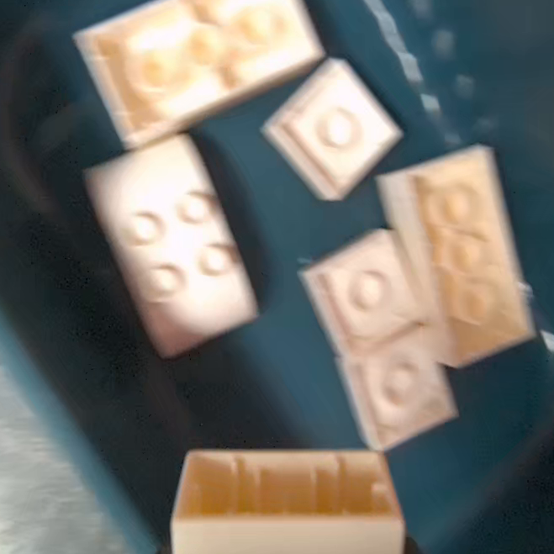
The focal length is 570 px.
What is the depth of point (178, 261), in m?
0.17
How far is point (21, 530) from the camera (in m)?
0.19
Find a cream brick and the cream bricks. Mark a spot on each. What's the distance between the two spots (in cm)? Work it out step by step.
Cream brick: at (285, 551), depth ≈ 7.7 cm
Cream bricks: at (171, 245), depth ≈ 17.4 cm
Difference in the image plane ≈ 5.2 cm
Depth difference = 17.4 − 7.7 = 9.7 cm
Total distance = √(difference in the image plane² + depth difference²) = √(5.2² + 9.7²) = 11.0 cm
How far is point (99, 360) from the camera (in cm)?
17.8
